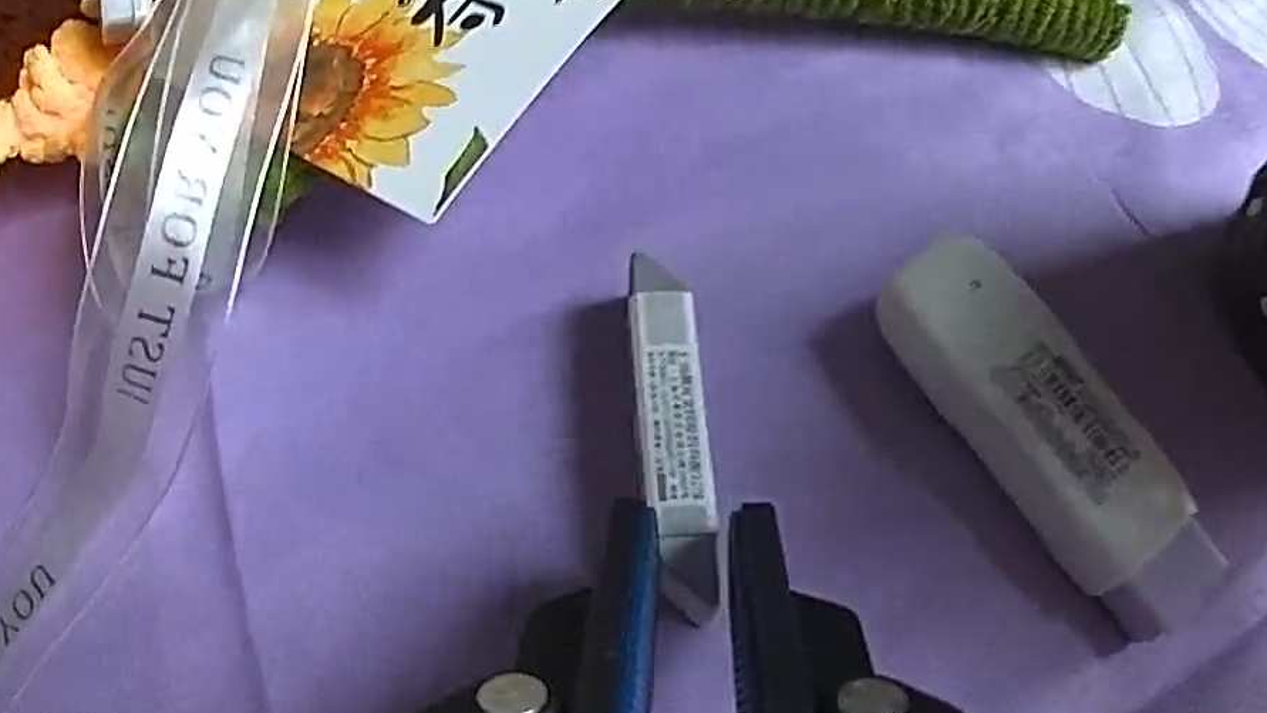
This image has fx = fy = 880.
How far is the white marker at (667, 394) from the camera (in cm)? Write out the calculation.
True size ≈ 6.2 cm
Edges: (651, 259), (695, 624)
Apparent size = √((695 - 651)² + (624 - 259)²) = 368 px
Distance = focal length · true size / apparent size = 880 · 6.2 / 368 = 14.8 cm
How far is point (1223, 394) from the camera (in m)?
0.153
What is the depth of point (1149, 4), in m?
0.220
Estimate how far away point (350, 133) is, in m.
0.156
